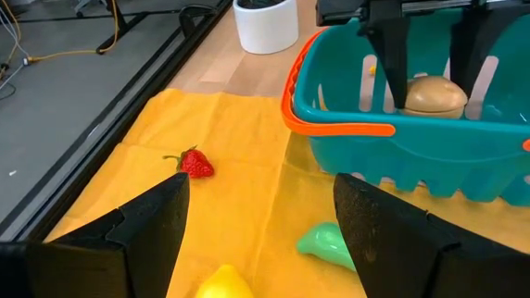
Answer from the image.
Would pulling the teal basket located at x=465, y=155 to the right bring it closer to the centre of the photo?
no
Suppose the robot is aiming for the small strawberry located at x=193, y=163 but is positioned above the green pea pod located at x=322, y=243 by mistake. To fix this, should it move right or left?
left
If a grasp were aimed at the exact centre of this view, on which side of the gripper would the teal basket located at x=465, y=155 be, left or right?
right
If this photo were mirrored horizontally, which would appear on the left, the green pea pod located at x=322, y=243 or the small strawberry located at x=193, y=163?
the green pea pod
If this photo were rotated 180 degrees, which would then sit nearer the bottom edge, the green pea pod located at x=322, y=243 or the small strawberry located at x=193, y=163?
the small strawberry
